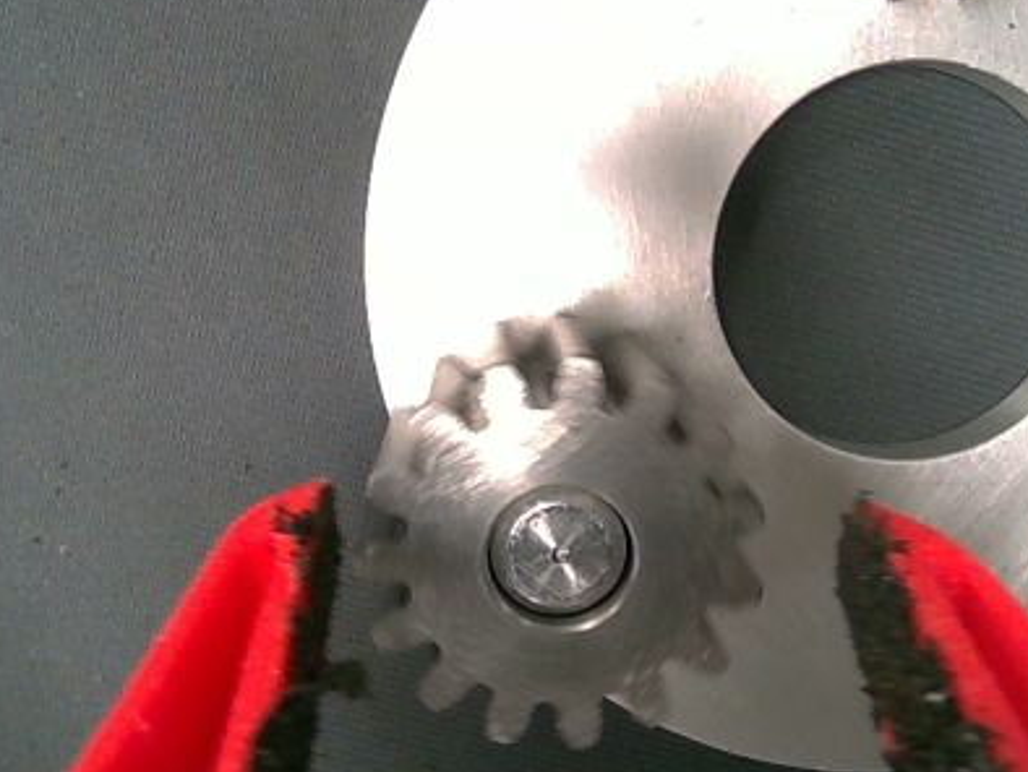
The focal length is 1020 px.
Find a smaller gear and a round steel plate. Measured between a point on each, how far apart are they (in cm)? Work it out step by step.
Smaller gear: at (562, 551), depth ≈ 9.4 cm
Round steel plate: at (583, 170), depth ≈ 12.5 cm
Offset across the image ≈ 3.9 cm
Depth offset = 12.5 - 9.4 = 3.1 cm
Total distance = sqrt(offset across the image^2 + depth offset^2) = sqrt(3.9^2 + 3.1^2) = 5.0 cm
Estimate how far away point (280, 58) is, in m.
0.13
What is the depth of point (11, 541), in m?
0.14
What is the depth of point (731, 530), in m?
0.10
